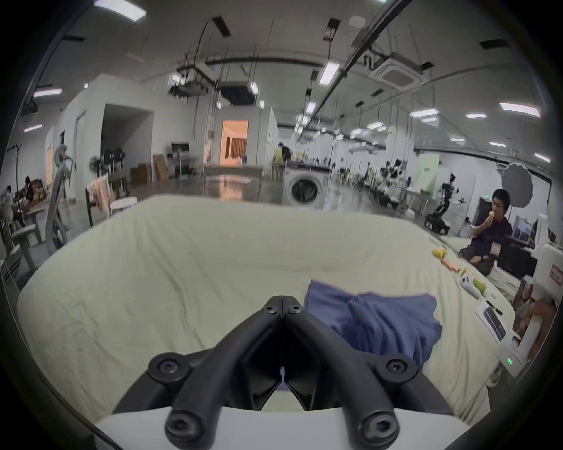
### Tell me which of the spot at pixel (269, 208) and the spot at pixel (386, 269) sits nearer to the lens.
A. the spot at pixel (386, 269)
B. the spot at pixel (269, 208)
A

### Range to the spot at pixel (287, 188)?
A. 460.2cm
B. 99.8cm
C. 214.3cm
C

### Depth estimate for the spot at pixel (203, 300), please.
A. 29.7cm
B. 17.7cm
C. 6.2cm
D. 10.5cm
A

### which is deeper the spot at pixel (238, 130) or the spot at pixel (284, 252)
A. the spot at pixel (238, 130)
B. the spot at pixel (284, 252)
A

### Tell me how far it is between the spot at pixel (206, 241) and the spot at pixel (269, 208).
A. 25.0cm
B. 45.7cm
B

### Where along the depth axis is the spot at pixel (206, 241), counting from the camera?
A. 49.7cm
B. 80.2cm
A

